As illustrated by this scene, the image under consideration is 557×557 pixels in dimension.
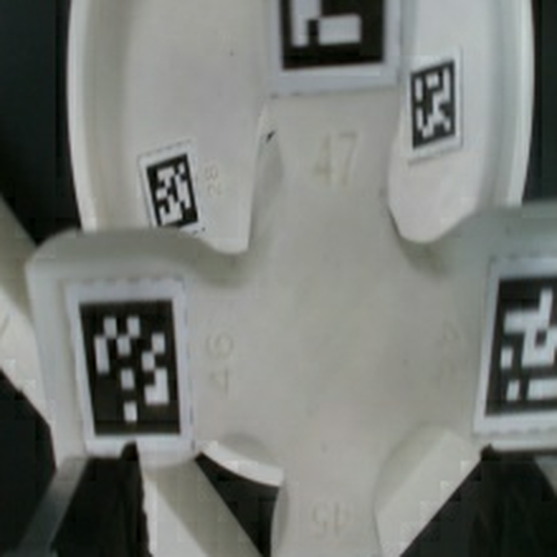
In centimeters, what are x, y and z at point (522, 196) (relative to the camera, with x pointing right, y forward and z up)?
(12.4, 20.2, 2.3)

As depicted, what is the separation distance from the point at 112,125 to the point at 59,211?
0.136ft

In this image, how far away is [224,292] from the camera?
0.283 feet

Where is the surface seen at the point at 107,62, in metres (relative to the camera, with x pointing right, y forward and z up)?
(-0.074, 0.175, 0.053)

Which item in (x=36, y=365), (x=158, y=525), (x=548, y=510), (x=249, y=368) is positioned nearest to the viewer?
(x=548, y=510)

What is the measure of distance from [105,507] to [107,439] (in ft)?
0.093

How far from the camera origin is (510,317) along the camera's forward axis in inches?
3.46

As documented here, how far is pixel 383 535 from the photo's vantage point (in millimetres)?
211

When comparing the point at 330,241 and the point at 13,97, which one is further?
the point at 13,97

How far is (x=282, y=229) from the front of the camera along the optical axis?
0.083 metres

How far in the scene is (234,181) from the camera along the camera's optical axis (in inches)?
7.57

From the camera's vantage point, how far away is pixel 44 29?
179 millimetres

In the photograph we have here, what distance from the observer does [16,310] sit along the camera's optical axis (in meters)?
0.180

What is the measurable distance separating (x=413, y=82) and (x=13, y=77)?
183 mm

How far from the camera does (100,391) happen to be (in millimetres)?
90

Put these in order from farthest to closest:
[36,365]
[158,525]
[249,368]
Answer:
[158,525], [36,365], [249,368]

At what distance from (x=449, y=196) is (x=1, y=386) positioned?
24.2 cm

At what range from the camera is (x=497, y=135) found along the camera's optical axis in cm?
18.7

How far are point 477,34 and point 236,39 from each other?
10.8 centimetres

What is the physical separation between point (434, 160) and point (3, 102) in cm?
20.2

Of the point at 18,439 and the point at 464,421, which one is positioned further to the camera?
the point at 18,439

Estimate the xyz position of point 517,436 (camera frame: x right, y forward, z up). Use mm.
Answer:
(57, 95, -21)

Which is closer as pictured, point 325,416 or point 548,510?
point 548,510
